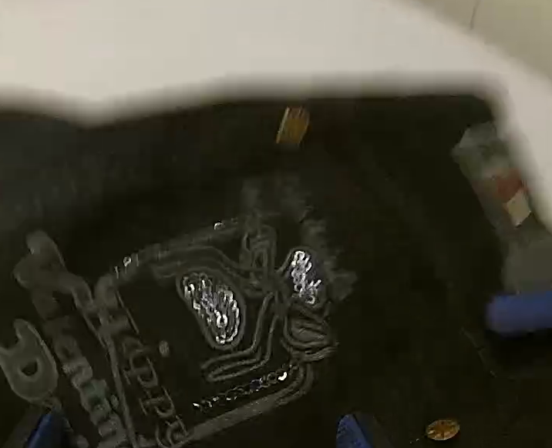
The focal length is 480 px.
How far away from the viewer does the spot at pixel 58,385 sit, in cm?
12.4 cm

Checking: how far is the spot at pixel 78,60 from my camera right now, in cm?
41.0 cm

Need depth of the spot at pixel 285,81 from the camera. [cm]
39.9 cm

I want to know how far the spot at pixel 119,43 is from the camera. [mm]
451 mm

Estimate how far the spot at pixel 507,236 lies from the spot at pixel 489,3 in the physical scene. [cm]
156.6 cm

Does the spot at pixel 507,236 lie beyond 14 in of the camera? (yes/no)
no

